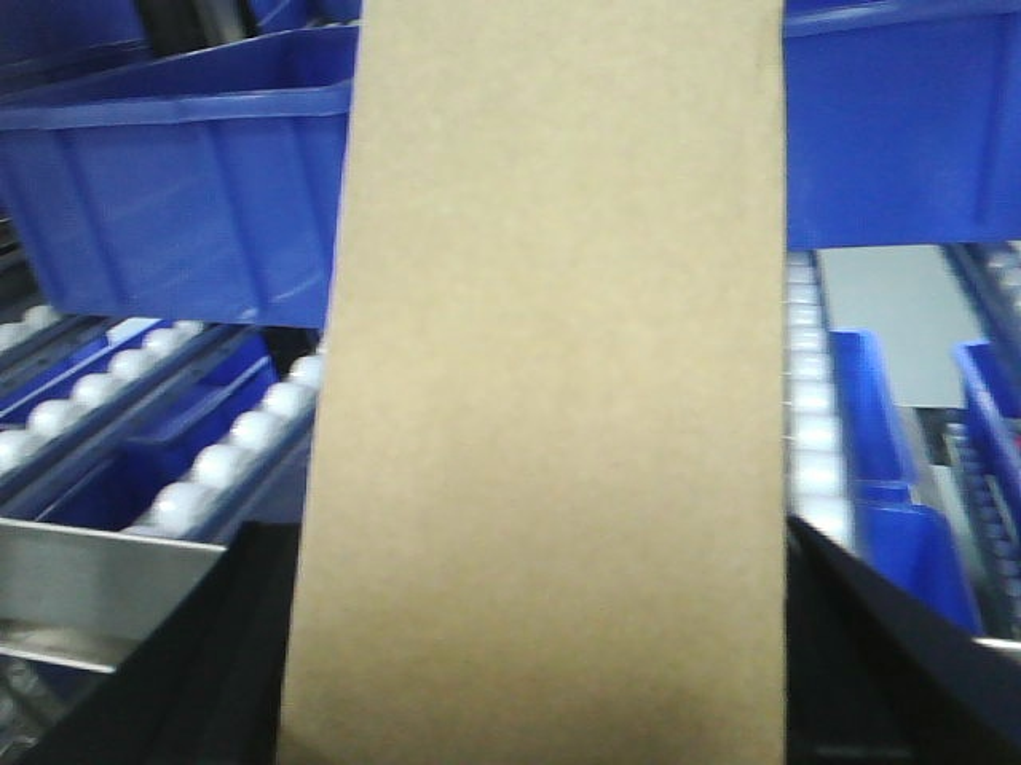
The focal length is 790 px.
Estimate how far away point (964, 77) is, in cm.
50.9
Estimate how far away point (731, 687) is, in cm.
7.7
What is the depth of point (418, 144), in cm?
9.0
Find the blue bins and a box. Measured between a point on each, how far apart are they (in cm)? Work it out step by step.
Blue bins: pixel (177, 177), depth ≈ 56.4 cm
Box: pixel (543, 400), depth ≈ 8.3 cm
Difference in the image plane ≈ 27.4 cm
Depth difference = 56.4 - 8.3 = 48.1 cm
Straight-line distance = √(difference in the image plane² + depth difference²) = √(27.4² + 48.1²) = 55.4 cm
